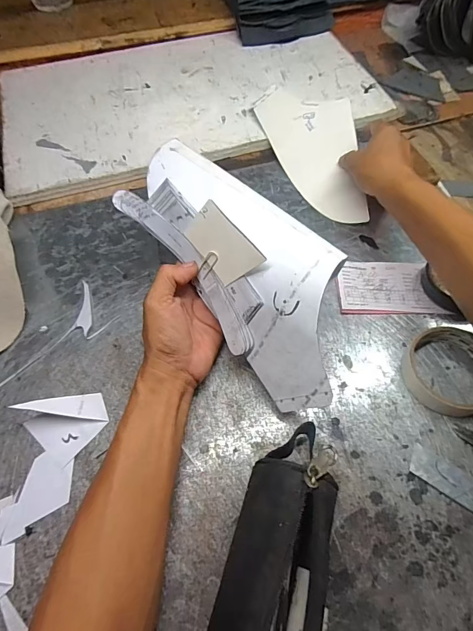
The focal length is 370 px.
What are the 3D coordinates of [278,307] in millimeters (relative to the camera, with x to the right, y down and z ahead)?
(36, -7, 310)

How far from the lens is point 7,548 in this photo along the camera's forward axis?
29.3 cm

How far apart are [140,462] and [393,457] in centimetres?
21.5

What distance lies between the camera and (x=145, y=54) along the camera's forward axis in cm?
64.2

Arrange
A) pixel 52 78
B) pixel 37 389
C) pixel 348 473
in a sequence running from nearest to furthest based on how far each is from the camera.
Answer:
pixel 348 473 → pixel 37 389 → pixel 52 78

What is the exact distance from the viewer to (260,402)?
13.90 inches

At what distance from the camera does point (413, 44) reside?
75.7cm

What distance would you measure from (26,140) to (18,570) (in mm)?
551

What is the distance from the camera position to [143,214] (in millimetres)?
351

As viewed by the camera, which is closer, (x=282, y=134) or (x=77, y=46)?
(x=282, y=134)

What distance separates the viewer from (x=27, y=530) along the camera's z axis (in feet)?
0.984

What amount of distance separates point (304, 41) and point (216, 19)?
6.57 inches

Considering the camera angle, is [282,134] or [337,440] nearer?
[337,440]

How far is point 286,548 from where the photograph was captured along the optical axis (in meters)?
0.231

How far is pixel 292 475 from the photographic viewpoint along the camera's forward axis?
0.855 ft

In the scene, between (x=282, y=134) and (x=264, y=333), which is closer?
(x=264, y=333)

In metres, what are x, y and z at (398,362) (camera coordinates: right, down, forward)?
(0.163, 0.047, 0.370)

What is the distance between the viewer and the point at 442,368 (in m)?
0.368

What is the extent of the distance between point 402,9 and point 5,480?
1.038 meters

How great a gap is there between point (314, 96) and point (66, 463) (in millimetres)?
619

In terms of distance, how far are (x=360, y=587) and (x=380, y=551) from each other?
3.0cm

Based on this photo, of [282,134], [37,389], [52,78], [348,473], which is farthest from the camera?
[52,78]

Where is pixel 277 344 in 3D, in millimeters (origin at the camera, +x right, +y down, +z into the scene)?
(36, 25, 321)
